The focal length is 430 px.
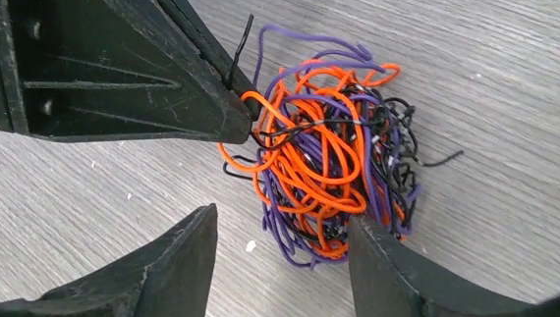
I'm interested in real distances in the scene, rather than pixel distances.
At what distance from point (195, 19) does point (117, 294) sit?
0.354ft

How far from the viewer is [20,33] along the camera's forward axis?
0.12 meters

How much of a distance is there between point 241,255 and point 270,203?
0.05 metres

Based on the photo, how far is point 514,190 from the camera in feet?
0.57

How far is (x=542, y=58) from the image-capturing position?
182 millimetres

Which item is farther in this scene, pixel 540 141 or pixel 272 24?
pixel 272 24

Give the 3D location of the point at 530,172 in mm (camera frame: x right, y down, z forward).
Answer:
(105, 6, 175)

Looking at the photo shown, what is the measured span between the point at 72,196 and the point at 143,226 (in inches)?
2.21

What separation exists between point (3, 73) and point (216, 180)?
114 mm

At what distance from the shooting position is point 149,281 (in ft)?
0.27

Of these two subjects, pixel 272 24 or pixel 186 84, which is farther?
pixel 272 24

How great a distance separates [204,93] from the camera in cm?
15.3

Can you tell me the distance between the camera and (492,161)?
18.1cm

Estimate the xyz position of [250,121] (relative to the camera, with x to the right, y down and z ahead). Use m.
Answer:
(-0.012, -0.014, 0.166)

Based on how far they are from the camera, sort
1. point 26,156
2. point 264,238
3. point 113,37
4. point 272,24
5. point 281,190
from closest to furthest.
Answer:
point 113,37 < point 281,190 < point 264,238 < point 272,24 < point 26,156

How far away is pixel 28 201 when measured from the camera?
267 mm

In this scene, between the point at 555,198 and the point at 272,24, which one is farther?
the point at 272,24

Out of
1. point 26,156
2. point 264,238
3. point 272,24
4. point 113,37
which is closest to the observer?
point 113,37

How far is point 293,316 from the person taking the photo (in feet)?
0.64

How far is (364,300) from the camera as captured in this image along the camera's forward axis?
4.03 inches

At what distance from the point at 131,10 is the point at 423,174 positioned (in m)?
0.14

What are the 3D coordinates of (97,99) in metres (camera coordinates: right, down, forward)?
(-0.066, -0.021, 0.155)

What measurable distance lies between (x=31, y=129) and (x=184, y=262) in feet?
0.28
